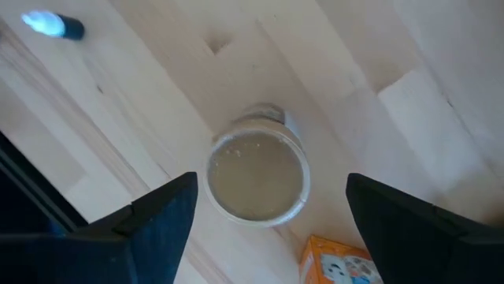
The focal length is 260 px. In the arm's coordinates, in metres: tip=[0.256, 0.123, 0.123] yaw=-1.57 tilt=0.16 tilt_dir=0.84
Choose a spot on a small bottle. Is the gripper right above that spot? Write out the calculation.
Small bottle: at (58, 26)
Where the gripper would land: (276, 165)
Offset right in the picture ≈ -0.181 m
Offset up in the picture ≈ 0.083 m
Picture right, in the arm's axes = (cos(yaw), sin(yaw)) = (cos(-1.57), sin(-1.57)) = (0.001, -1.000)
Picture up, in the arm's axes = (-sin(yaw), cos(yaw)) = (1.000, 0.001)
Move = offset right × picture right + offset up × picture up = -0.181 × (0.001, -1.000) + 0.083 × (1.000, 0.001) = (0.083, 0.181) m
Target = tip + move = (0.256, 0.123) + (0.083, 0.181) = (0.339, 0.304) m
Distance to move = √(0.083² + 0.181²) = 0.199 m
Lined up (within 0.02 m)? 0.199 ≥ 0.02, so no
